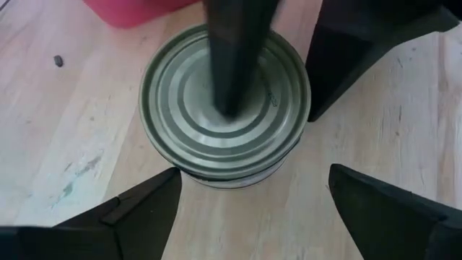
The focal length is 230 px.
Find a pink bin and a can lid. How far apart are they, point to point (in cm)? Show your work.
Pink bin: pixel (124, 14), depth ≈ 16.3 cm
Can lid: pixel (221, 148), depth ≈ 7.5 cm
Offset across the image ≈ 11.5 cm
Depth offset = 16.3 − 7.5 = 8.8 cm
Distance = √(offset across the image² + depth offset²) = √(11.5² + 8.8²) = 14.5 cm
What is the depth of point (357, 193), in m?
0.085
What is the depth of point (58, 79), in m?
0.161
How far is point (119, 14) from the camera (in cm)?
16.2
